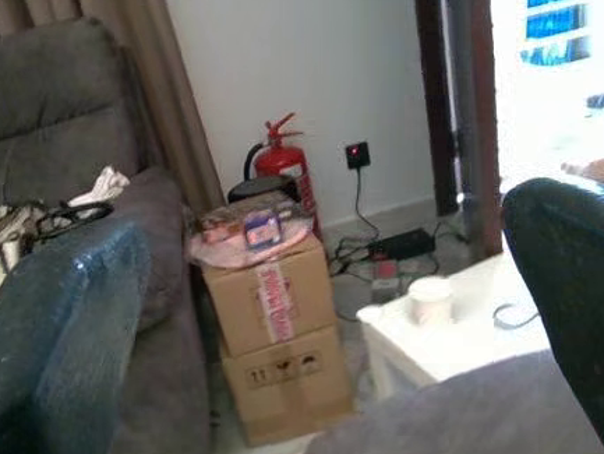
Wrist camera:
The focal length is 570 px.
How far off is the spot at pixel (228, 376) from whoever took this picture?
Approximately 110.0cm.

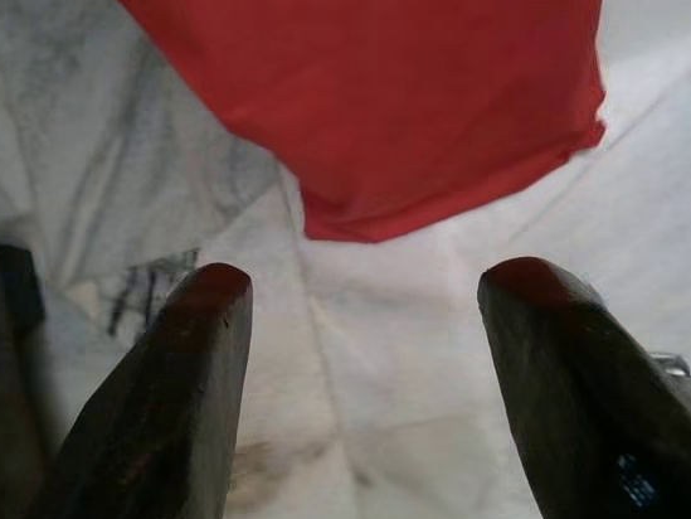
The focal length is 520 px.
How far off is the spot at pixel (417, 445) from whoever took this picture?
Approximately 67.2cm.

